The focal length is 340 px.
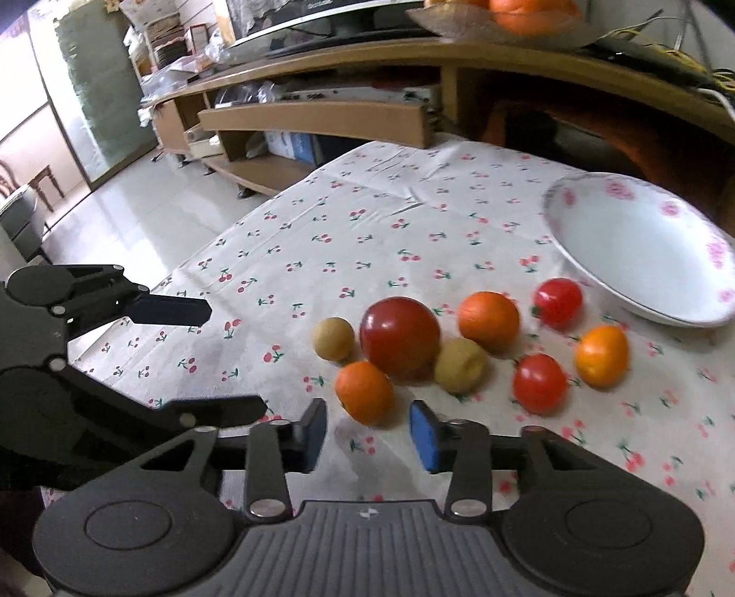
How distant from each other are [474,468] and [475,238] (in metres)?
0.219

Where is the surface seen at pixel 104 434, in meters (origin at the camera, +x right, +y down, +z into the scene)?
(-0.095, 0.046, 0.088)

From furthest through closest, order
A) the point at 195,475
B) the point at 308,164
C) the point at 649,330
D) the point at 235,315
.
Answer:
the point at 308,164, the point at 235,315, the point at 649,330, the point at 195,475

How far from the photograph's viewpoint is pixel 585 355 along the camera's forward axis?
0.153 metres

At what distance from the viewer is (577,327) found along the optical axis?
0.611 ft

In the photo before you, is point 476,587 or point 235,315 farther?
point 235,315

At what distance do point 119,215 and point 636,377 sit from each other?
191.1 cm

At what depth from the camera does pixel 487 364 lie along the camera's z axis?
0.183 meters

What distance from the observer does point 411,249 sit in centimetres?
26.5

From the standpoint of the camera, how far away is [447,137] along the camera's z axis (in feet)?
1.313

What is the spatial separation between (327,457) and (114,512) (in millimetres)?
130

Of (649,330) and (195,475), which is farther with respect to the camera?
(649,330)

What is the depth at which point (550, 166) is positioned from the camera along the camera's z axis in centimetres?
33.0

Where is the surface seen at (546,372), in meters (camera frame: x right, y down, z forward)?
(0.087, 0.034, 0.147)

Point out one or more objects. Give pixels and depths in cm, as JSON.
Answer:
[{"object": "small tan fruit", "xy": [461, 365], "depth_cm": 16.4}, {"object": "big red apple", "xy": [399, 339], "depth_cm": 16.6}, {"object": "yellow-orange fruit", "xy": [602, 355], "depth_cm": 14.5}]

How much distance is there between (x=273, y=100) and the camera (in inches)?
21.93

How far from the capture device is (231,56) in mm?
845

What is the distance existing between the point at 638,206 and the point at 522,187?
0.120 meters
